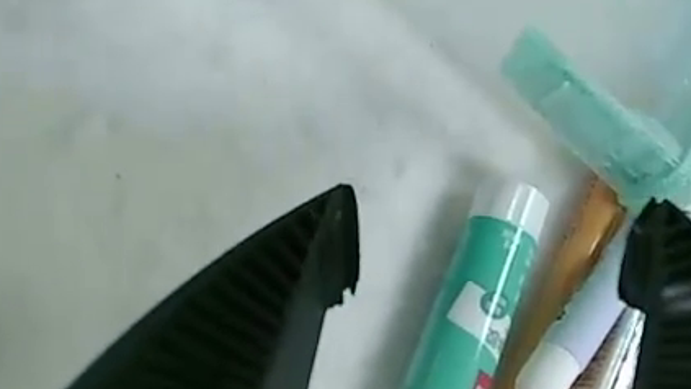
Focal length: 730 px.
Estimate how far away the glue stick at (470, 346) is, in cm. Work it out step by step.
Real span ≈ 1.9 cm
Endpoints: (423, 330), (499, 356)
Span in pixels = √((499 − 423)² + (356 − 330)²) = 80 px
Depth = focal length × real span / span in pixels = 730 × 1.9 / 80 = 17.3 cm
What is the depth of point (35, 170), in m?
0.177
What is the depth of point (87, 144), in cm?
18.3
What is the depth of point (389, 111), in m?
0.210
